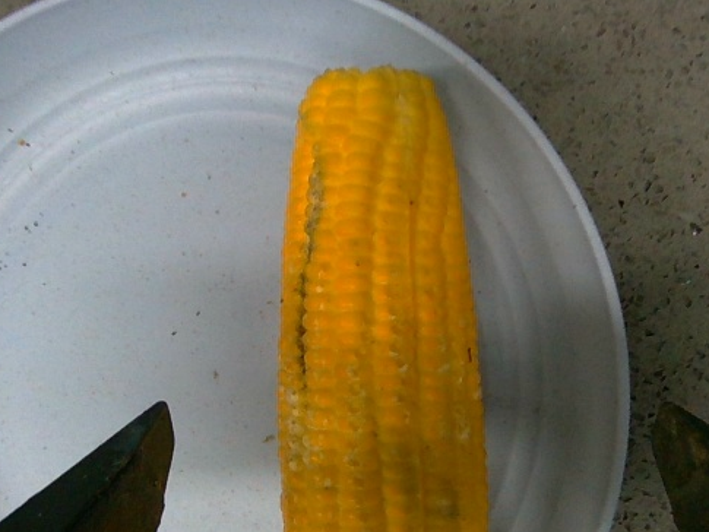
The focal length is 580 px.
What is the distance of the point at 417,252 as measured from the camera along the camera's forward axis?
0.413 ft

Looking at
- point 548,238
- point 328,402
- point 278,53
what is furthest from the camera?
point 278,53

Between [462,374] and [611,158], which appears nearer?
[462,374]

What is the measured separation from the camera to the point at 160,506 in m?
0.095

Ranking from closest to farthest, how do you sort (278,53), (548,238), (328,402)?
1. (328,402)
2. (548,238)
3. (278,53)

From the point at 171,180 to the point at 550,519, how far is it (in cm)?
14.0

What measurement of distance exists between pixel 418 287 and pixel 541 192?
4.2cm

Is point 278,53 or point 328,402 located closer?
point 328,402

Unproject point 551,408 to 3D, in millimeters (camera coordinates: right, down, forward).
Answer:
(50, 36, 146)

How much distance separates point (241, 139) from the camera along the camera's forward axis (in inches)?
6.81

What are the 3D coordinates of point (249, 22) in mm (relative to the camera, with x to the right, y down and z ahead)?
(-29, -66, 160)

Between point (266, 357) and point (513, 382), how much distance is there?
6.9cm

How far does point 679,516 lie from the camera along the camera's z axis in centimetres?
9.2

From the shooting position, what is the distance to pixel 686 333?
6.35 inches

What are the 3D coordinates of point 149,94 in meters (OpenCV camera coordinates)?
(-0.061, -0.051, 0.174)

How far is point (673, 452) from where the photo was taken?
9.4cm

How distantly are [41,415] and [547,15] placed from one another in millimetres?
192

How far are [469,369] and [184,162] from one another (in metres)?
0.104

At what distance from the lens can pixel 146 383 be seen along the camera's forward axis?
0.554 ft

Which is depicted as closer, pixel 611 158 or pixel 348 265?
pixel 348 265

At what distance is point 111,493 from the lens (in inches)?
3.06

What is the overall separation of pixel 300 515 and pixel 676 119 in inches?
5.85

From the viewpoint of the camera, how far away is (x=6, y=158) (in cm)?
17.4
